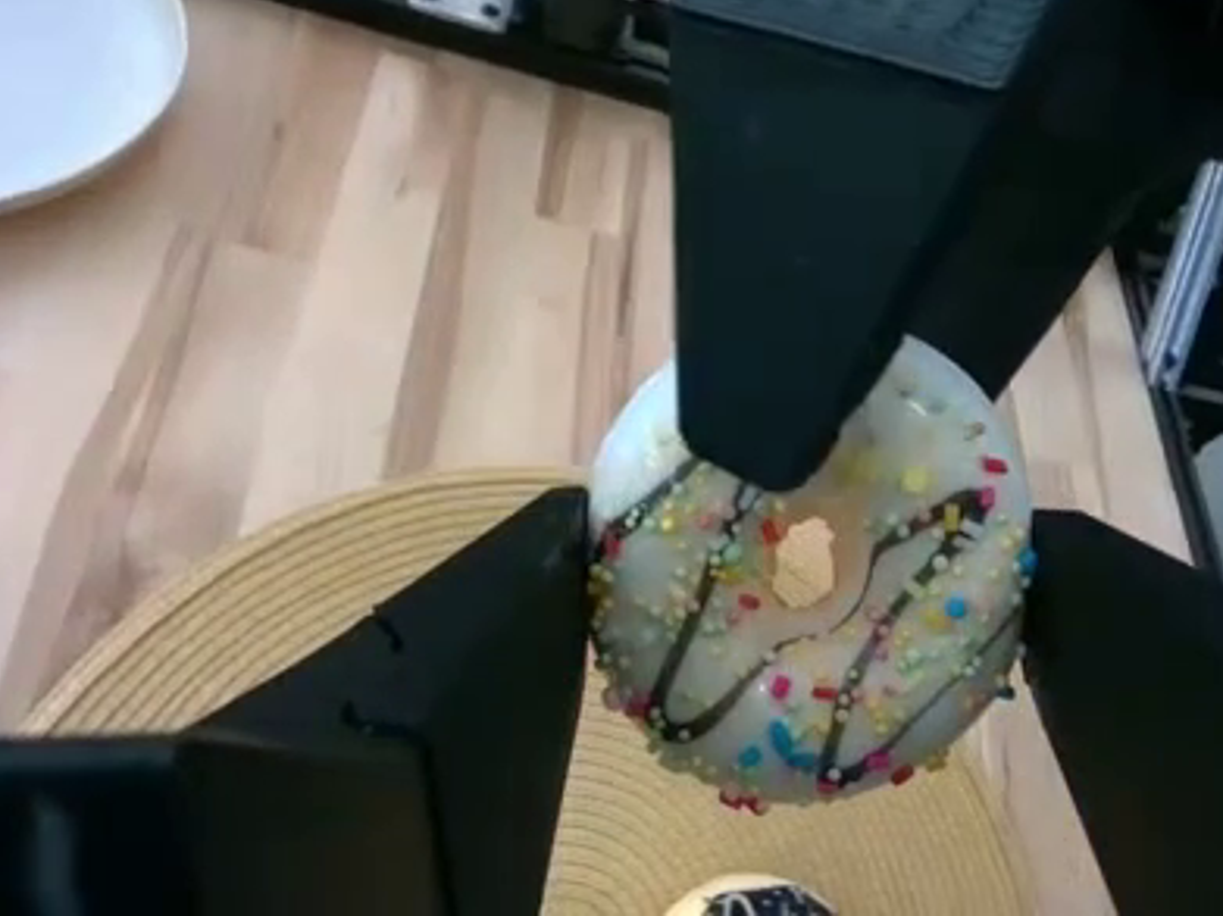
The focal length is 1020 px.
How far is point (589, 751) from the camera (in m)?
0.364
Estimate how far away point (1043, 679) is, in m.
0.097
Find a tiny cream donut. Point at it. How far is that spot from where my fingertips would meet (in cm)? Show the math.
Where the fingertips would meet: at (815, 540), depth ≈ 11.0 cm
Tiny cream donut: at (814, 698), depth ≈ 9.5 cm
Ahead = object depth − fingertip depth = 9.5 − 11.0 = -1.5 cm
Right of the fingertips ≈ -0.1 cm
Down from the fingertips ≈ 1.2 cm
Straight-line distance = √(ahead² + right² + down²) = √((-1.5)² + (-0.1)² + 1.2²) = 1.9 cm
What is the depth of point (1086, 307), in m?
0.602
